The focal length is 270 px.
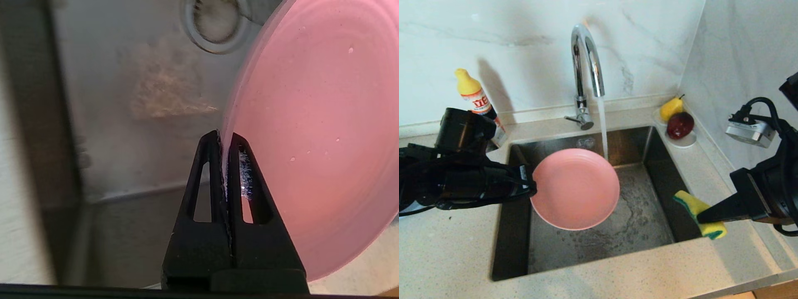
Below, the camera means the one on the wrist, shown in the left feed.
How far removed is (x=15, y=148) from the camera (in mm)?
170

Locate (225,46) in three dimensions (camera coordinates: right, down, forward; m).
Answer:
(0.040, -0.160, 0.424)

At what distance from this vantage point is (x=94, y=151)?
38.2cm

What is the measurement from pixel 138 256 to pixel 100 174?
0.481 feet

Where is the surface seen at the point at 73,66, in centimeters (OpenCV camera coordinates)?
(-16.3, -10.8, 34.7)

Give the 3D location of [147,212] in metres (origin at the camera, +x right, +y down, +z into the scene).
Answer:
(-0.075, 0.091, 0.387)

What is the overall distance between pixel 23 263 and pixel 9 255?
11 mm

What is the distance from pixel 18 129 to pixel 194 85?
0.935 feet

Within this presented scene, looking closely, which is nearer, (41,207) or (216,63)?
(41,207)

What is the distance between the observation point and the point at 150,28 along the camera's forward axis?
0.38 m

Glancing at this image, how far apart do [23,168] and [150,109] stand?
0.24 meters

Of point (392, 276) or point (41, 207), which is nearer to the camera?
point (41, 207)

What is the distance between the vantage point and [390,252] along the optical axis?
367mm

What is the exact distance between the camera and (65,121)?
34.8 cm

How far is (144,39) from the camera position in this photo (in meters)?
0.38

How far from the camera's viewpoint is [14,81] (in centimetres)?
17.0

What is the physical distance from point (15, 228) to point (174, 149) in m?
0.27

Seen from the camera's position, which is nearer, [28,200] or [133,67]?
[28,200]

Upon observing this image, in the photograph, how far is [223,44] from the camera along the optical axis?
42.3 cm

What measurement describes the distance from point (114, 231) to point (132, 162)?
0.350 feet

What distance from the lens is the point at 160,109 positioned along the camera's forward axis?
1.332ft
